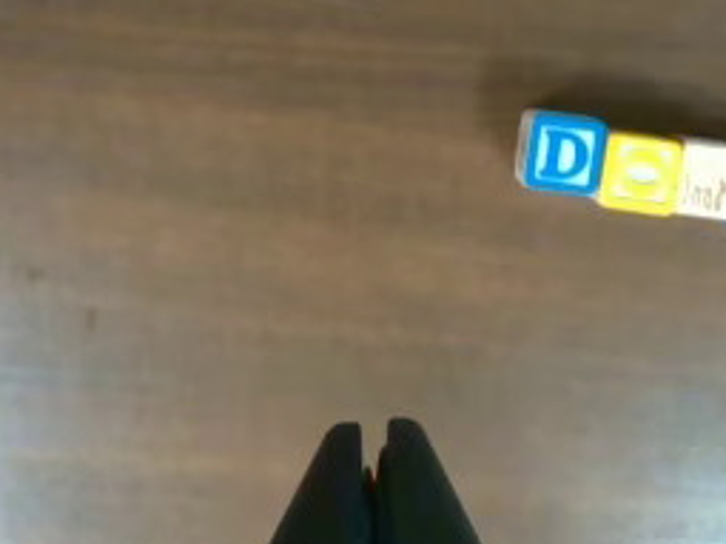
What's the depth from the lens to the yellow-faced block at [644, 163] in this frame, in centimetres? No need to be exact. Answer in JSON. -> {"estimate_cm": 37}
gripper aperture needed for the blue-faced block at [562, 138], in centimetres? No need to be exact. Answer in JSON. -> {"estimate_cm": 3}
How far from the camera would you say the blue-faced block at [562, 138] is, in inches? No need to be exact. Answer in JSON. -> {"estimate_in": 15}
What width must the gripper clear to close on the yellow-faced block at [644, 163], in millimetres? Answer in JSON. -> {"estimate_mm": 30}
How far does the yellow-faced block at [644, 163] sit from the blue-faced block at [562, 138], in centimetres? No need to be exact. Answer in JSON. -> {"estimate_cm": 4}
